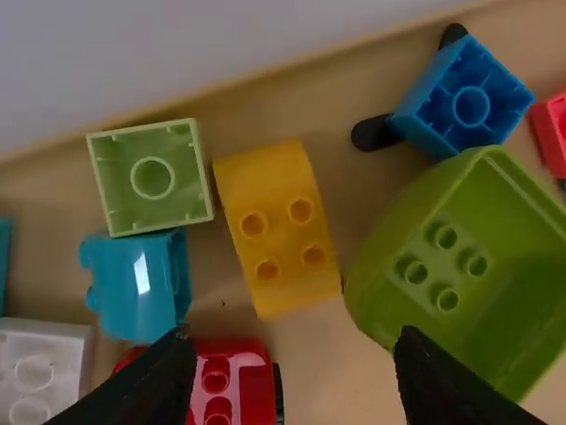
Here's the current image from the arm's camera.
Camera distance of the yellow block at (282, 228) (centimetres)? Digits only.
Answer:
12.4
In this image, is the pale green block at (152, 176) over 20 cm away from the camera?
Answer:
No
I want to know how far the surface at (17, 364) is from the pale green block at (152, 176). [centimetres] Digits only.
Answer:
8.4
quick q: the surface at (99, 42) under 7.2 cm from the cam?
Answer:
No
Is the surface at (17, 364) less than 7 cm from the camera?
Answer:
No
Could you estimate how far the surface at (225, 234) is from the camera (centimetres)? Digits only.
Answer:
14.3
Is it the surface at (311, 392) or the surface at (473, 249) that's closer to the camera?
Answer:
surface at (473, 249)
